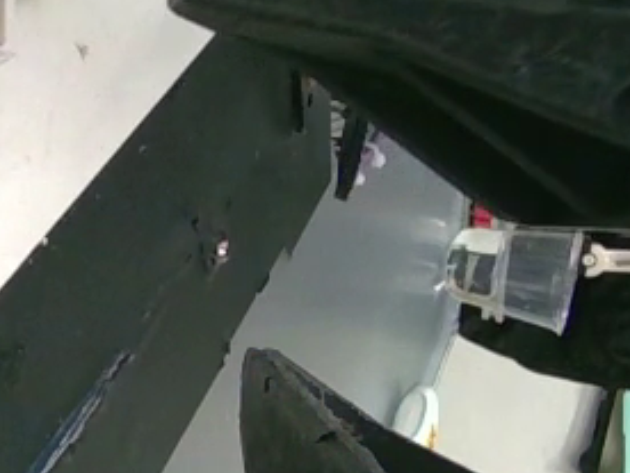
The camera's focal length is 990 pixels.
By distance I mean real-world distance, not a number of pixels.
1. What's the straight distance from the spot at x=192, y=247 over to the spot at x=487, y=417? Reply in plain English.
The distance from the spot at x=192, y=247 to the spot at x=487, y=417 is 268.0 centimetres.
2. How much distance separates the camera from the spot at x=487, y=417? Reply in plain English.
In camera coordinates, the spot at x=487, y=417 has a depth of 294.0 centimetres.
3. The spot at x=245, y=236 or the spot at x=124, y=433: which one is nearer the camera? Reply in plain English.
Between the spot at x=245, y=236 and the spot at x=124, y=433, the one closer to the camera is the spot at x=124, y=433.
4. I'd like the distance from the camera to the spot at x=526, y=465. Reply in plain English.
Judging by eye, the spot at x=526, y=465 is 291.9 centimetres from the camera.
5. Tell me which of the spot at x=421, y=37 and the spot at x=192, y=247 sits nearer to the lens. Reply in plain English.
Of the spot at x=421, y=37 and the spot at x=192, y=247, nearest the camera position is the spot at x=421, y=37.
